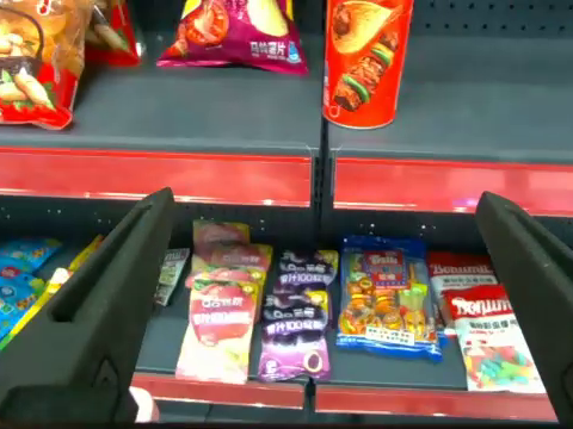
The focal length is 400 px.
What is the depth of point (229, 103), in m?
0.373
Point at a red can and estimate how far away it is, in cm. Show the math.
Location: (368, 60)
Endpoints: (324, 62), (402, 65)
Apparent size = √((402 − 324)² + (65 − 62)²) = 78 px
Real size ≈ 6.2 cm
Distance = focal length × real size / apparent size = 400 × 6.2 / 78 = 31.8 cm
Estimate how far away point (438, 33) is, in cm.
51.8
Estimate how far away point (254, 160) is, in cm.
30.6
